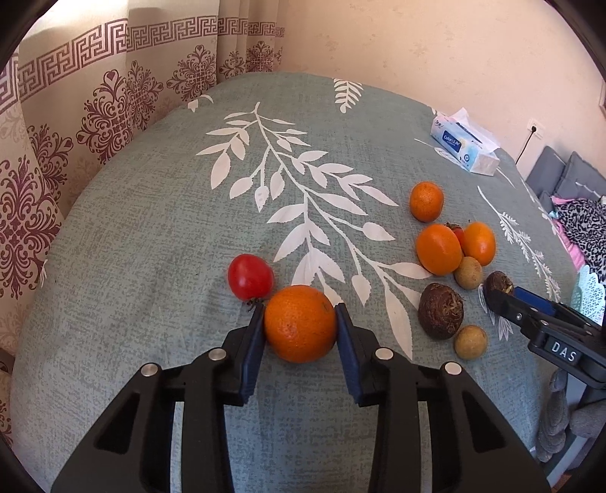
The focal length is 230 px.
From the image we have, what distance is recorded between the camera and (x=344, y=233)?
181 millimetres

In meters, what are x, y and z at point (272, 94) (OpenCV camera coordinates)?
(-0.051, -0.281, 0.351)

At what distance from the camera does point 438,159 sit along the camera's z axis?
0.293 meters

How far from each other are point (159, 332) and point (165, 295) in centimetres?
2.4

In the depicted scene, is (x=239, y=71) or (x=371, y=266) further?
(x=239, y=71)

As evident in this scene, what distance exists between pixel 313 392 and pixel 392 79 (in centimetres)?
119.4

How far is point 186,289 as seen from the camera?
13.3 cm

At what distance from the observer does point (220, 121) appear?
0.256m

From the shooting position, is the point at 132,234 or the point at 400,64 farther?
the point at 400,64

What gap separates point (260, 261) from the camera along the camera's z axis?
135 millimetres

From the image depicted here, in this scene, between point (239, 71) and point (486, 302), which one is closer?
point (486, 302)

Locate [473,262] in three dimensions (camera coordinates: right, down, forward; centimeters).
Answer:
(14.3, 1.0, 15.4)

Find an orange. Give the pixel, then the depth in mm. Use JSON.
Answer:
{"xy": [300, 323], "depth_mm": 97}

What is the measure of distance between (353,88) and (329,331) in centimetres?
48.5

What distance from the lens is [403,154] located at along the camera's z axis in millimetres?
278

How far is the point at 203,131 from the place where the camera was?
0.237 m

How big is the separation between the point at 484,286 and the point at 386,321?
117 mm

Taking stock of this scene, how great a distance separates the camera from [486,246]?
16.4 cm
